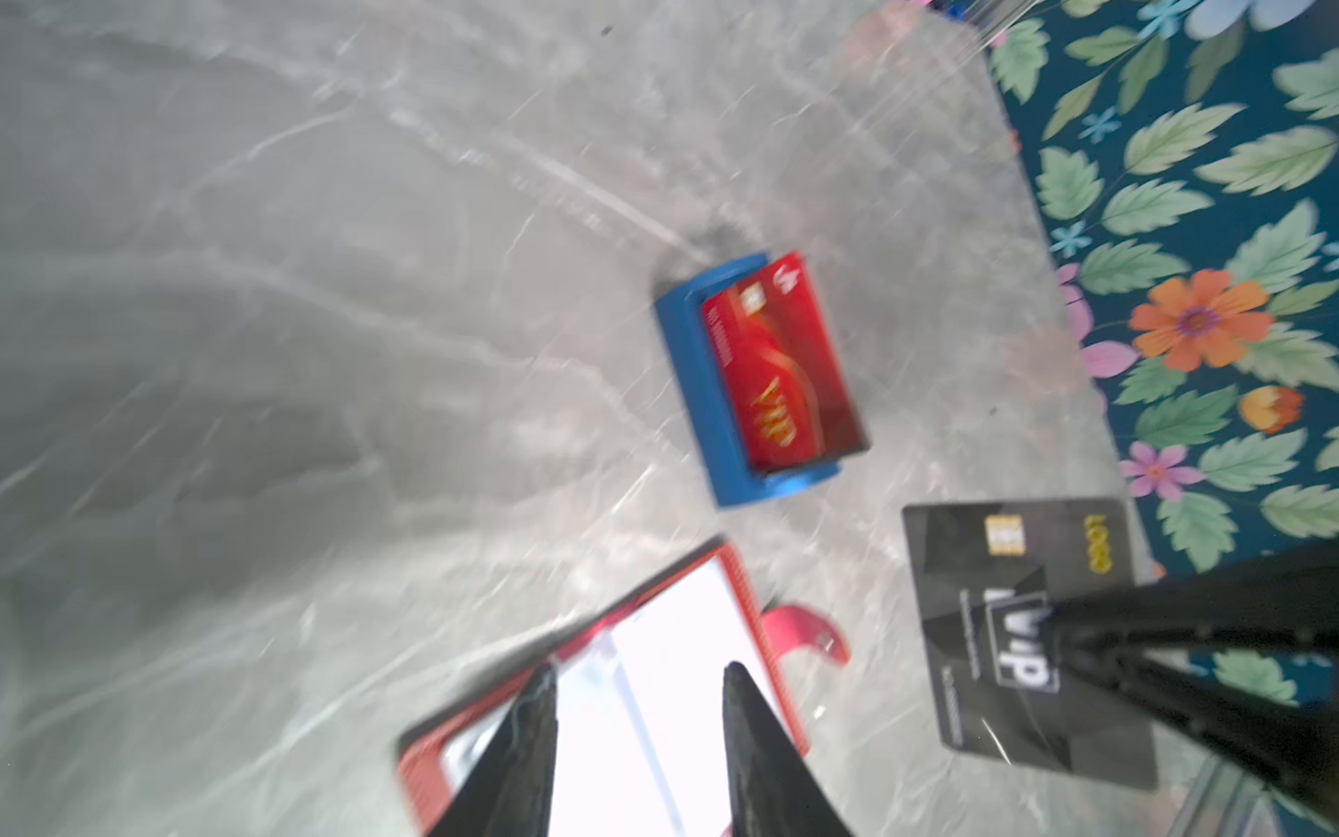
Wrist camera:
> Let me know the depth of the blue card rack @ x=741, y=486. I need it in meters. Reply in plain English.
The estimated depth of the blue card rack @ x=741, y=486 from the camera is 0.223 meters.
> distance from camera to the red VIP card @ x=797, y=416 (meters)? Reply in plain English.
The camera is separated from the red VIP card @ x=797, y=416 by 0.214 meters.
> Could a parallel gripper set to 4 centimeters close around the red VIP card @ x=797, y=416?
No.
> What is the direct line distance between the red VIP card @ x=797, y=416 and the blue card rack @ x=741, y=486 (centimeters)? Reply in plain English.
The red VIP card @ x=797, y=416 and the blue card rack @ x=741, y=486 are 4.0 centimeters apart.
